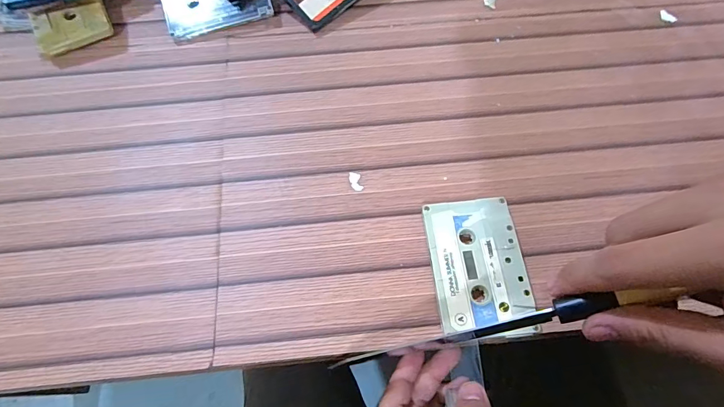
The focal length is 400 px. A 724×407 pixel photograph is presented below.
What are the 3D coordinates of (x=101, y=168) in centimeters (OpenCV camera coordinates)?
(-21.6, -2.8, 33.5)

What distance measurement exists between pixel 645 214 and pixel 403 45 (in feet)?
0.877

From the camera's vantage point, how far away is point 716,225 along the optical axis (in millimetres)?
151

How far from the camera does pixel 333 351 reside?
0.270 m

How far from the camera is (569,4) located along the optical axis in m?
0.407

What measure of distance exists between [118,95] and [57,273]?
167mm

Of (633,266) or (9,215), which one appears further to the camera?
(9,215)

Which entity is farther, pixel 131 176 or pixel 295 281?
pixel 131 176

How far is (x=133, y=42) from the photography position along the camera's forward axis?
1.301 ft

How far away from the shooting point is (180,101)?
0.365 metres

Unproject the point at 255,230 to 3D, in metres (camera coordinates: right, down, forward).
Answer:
(-0.082, 0.021, 0.311)

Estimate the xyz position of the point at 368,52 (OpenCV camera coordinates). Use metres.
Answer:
(0.006, -0.142, 0.383)

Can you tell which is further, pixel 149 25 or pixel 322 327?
pixel 149 25

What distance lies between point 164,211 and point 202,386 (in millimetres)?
766

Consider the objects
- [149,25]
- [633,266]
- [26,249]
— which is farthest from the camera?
[149,25]

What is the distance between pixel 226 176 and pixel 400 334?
18.7 cm

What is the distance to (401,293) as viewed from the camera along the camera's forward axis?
28.7cm

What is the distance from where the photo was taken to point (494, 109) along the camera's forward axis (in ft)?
1.168

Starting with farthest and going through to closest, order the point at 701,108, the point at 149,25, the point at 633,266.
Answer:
the point at 149,25, the point at 701,108, the point at 633,266

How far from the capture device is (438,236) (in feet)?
0.969

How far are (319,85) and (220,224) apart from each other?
154mm

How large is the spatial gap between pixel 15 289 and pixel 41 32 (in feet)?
0.797

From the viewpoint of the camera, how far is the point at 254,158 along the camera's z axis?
338 mm
